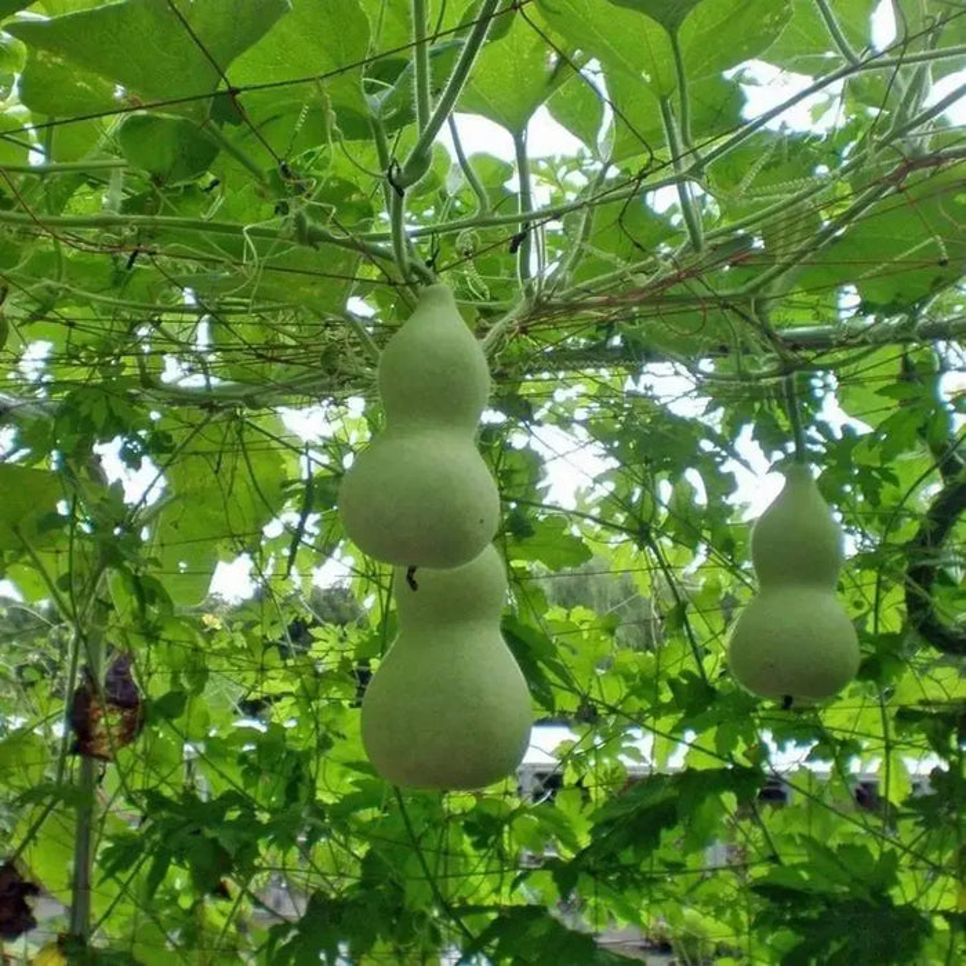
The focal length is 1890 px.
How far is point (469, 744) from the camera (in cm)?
168.5
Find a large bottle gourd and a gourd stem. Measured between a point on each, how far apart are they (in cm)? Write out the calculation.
Large bottle gourd: at (427, 447), depth: about 163.8 cm
Gourd stem: at (396, 209), depth: about 160.9 cm
Offset across the image: about 20.4 cm
Depth offset = 163.8 - 160.9 = 2.9 cm
Distance = sqrt(offset across the image^2 + depth offset^2) = sqrt(20.4^2 + 2.9^2) = 20.6 cm
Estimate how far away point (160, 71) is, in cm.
173.6
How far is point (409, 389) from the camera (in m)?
1.657
